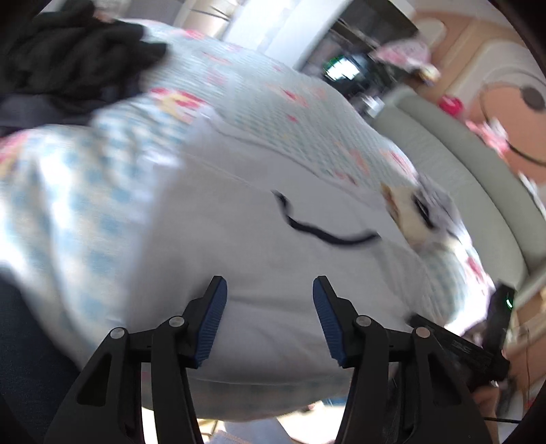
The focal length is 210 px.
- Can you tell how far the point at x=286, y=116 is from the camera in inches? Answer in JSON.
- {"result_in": 19.8}
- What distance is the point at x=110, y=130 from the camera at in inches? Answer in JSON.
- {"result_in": 6.4}
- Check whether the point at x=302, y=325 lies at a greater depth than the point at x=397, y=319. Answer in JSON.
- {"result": false}
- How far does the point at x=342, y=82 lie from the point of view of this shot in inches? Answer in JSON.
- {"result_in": 68.3}
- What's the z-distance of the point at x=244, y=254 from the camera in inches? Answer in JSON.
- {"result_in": 6.3}
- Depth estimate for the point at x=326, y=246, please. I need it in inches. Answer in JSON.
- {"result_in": 8.4}
